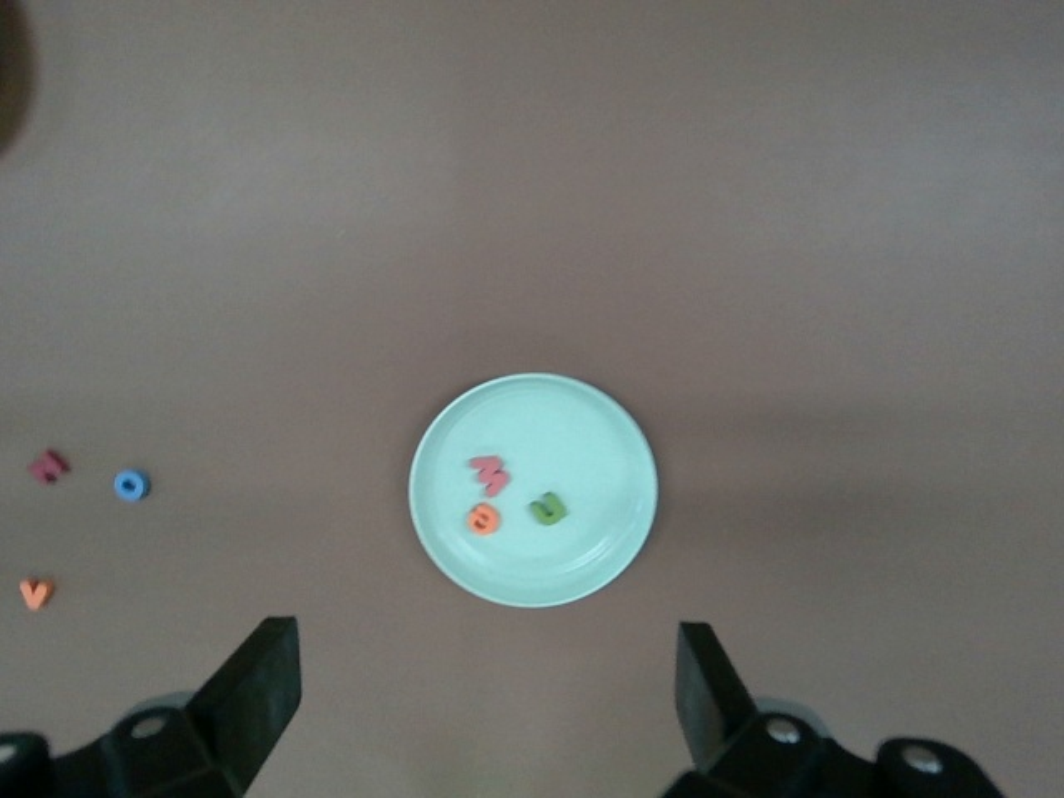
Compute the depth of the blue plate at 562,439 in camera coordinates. I'd estimate 53 cm.
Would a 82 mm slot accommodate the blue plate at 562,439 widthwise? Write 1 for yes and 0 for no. 0
